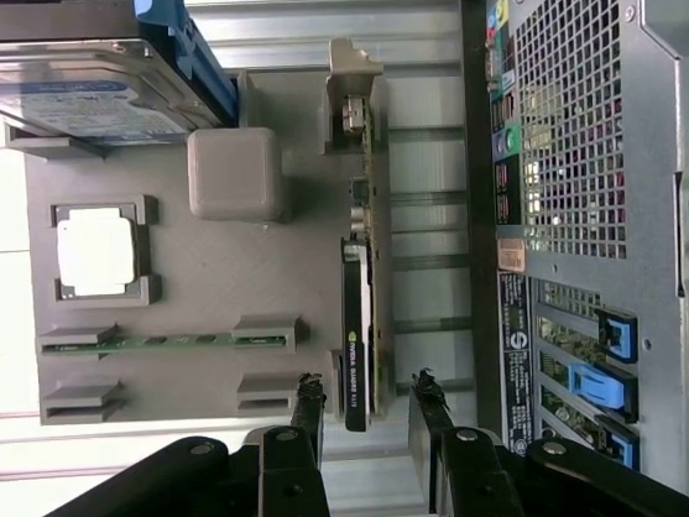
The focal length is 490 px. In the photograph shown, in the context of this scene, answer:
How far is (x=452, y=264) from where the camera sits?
307 mm

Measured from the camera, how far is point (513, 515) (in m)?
0.077

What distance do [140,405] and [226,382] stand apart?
2.17 inches

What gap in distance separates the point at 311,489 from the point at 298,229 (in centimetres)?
22.2

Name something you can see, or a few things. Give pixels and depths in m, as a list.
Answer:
- gpu (359,306): 0.224 m

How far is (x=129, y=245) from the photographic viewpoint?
278 millimetres

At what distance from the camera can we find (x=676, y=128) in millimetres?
136

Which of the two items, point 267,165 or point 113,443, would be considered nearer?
point 267,165

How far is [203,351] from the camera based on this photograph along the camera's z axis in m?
0.298

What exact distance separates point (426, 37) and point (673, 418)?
0.802ft

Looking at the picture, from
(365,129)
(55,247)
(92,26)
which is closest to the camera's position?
(92,26)

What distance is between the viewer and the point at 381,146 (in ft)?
0.978

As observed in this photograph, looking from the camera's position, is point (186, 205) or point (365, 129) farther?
point (186, 205)

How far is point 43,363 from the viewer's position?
11.63 inches

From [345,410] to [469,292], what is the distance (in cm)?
11.9

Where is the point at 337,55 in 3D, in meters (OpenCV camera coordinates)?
(-0.003, -0.073, 0.173)

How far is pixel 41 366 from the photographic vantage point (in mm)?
296

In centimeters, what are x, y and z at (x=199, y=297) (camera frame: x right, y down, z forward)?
(-8.8, 2.4, 29.7)
